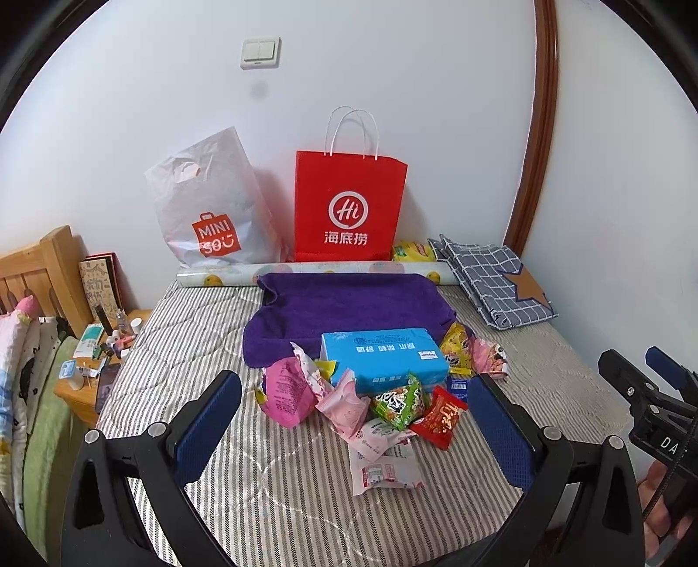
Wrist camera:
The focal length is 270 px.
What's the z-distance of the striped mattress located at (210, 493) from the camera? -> 19.2cm
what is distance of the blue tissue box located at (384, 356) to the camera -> 32.8cm
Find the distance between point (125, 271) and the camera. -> 60.5cm
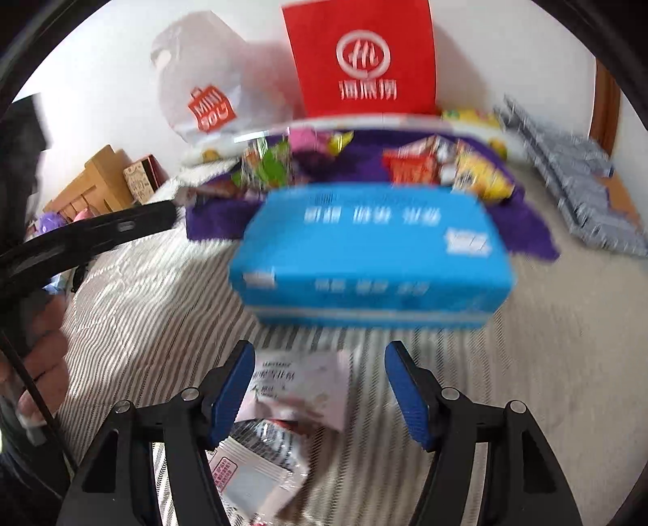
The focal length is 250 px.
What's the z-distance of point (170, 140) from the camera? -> 55.7cm
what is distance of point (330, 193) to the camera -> 15.5cm
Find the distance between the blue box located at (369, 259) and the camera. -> 11.7cm
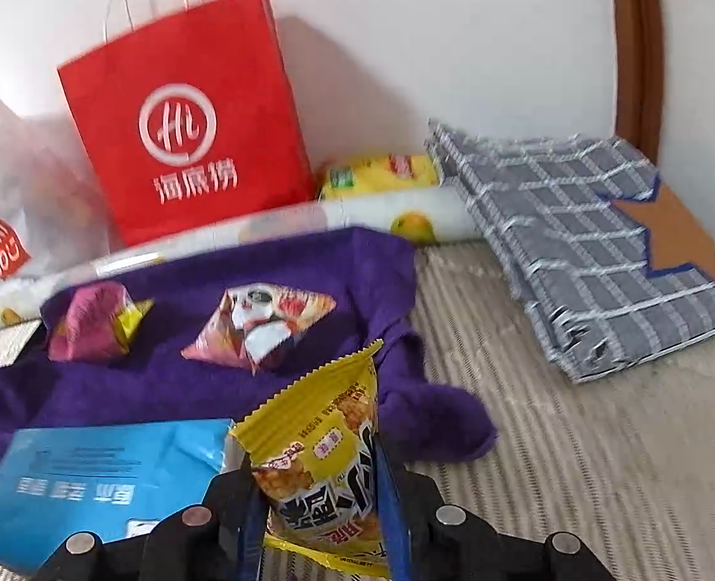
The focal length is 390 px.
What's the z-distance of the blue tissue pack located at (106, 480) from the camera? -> 12.8cm
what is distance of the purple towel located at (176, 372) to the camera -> 26.3cm
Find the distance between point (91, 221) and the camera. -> 39.5cm
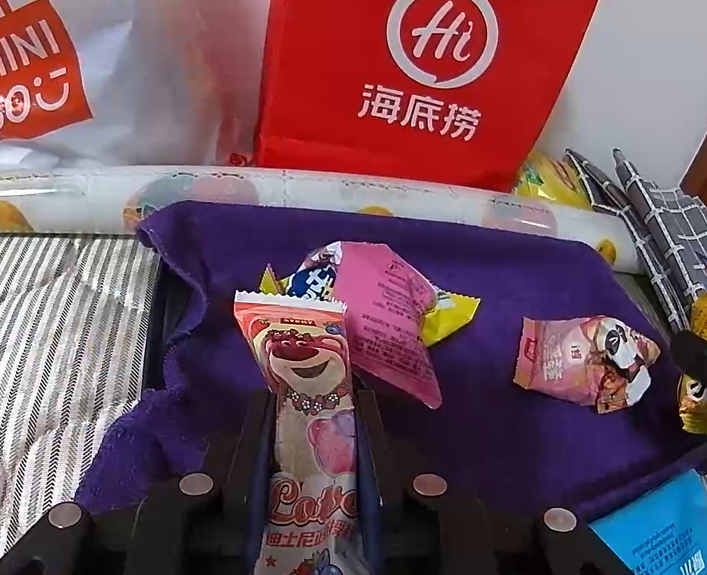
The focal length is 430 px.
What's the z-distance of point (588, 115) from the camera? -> 45.3cm
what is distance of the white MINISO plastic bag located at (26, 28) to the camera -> 15.7cm
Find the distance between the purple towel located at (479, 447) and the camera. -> 20.3cm
